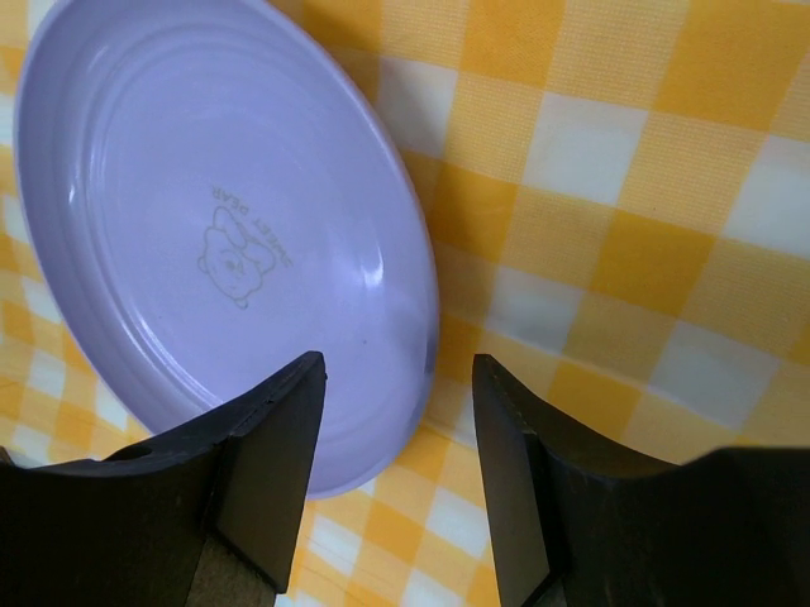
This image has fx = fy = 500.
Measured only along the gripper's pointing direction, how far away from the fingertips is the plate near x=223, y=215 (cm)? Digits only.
7.0
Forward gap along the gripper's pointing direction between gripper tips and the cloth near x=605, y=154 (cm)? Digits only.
3.3
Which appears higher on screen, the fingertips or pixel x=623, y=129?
pixel x=623, y=129
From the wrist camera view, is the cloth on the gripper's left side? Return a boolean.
false
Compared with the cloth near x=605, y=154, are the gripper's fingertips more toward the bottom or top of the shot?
bottom
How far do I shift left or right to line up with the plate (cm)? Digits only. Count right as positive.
-7.1
